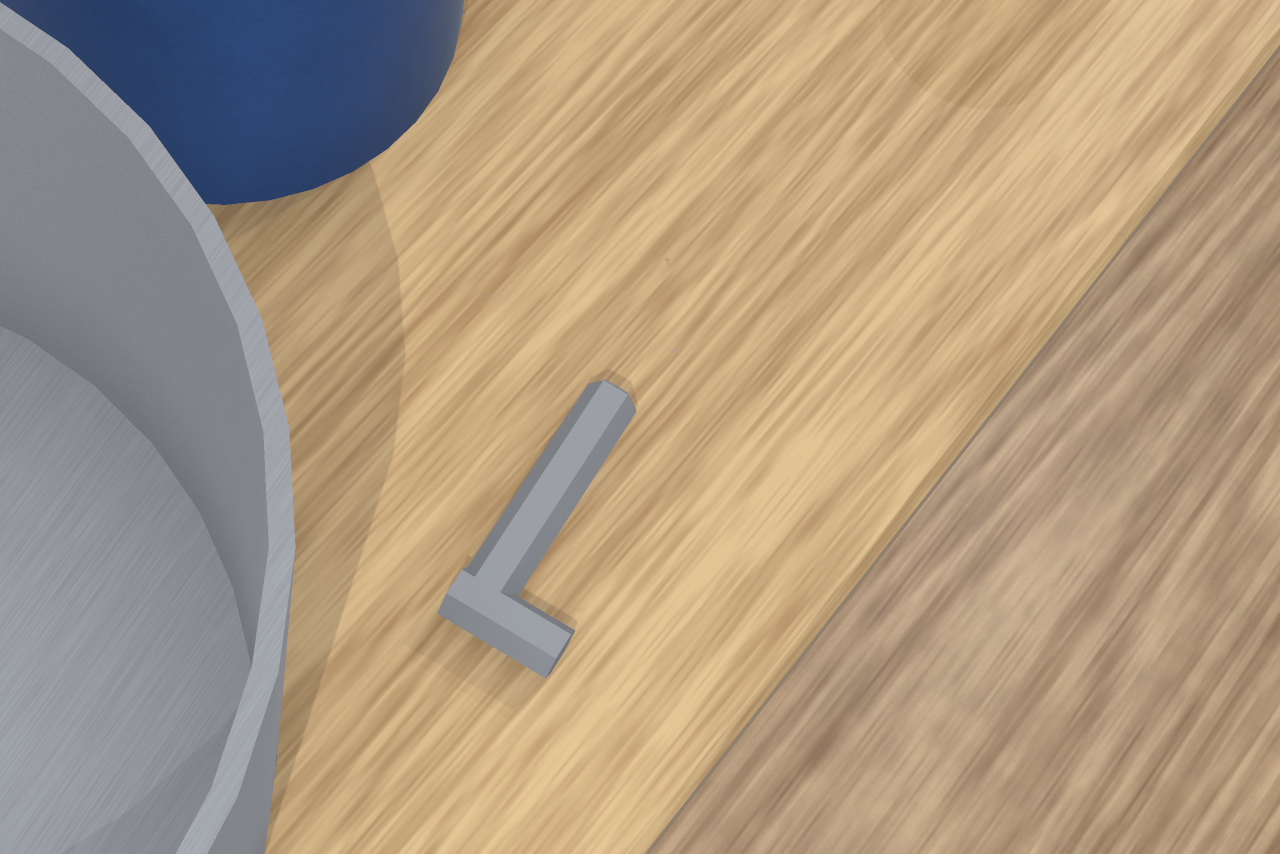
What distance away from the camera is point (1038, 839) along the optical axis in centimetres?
130.5

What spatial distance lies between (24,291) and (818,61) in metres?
0.15

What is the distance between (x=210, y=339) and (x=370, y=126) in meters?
0.10

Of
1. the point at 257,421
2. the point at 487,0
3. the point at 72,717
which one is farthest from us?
the point at 487,0

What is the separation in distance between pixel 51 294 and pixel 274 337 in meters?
0.04

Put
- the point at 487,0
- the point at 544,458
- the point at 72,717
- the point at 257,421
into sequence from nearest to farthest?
1. the point at 257,421
2. the point at 72,717
3. the point at 544,458
4. the point at 487,0

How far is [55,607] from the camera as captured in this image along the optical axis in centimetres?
33.7

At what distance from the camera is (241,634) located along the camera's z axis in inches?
13.35

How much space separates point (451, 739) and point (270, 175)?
0.10m

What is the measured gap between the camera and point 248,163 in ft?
1.19

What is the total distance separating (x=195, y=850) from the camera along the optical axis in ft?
0.77

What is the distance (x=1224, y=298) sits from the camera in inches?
58.16

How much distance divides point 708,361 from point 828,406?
0.02 meters

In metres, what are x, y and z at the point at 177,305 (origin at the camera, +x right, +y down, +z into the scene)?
(-0.061, -0.016, 0.290)

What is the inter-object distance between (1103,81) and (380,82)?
0.456 ft

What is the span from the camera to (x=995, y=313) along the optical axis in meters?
0.39

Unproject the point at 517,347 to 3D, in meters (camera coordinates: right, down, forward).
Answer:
(-0.021, -0.013, 0.370)

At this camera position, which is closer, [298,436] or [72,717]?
[72,717]

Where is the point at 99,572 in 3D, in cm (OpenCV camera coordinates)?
(-8.4, 2.3, 34.0)

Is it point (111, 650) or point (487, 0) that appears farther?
point (487, 0)

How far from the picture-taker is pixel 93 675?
0.33m

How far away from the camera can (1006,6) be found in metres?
0.41

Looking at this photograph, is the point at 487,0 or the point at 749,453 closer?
the point at 749,453
